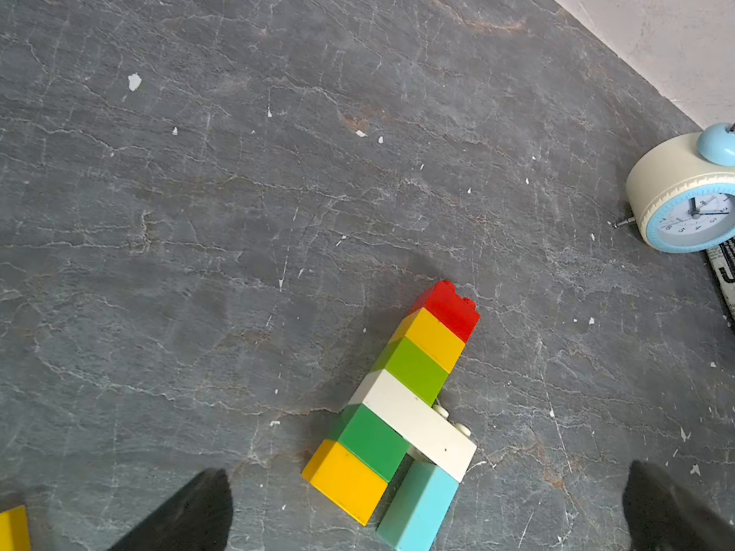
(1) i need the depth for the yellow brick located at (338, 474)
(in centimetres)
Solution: About 18.7cm
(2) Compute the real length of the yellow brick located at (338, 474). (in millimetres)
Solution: About 35mm
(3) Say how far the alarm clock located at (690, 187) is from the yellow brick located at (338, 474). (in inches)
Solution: About 11.6in
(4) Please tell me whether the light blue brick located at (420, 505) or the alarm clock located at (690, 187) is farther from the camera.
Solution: The alarm clock
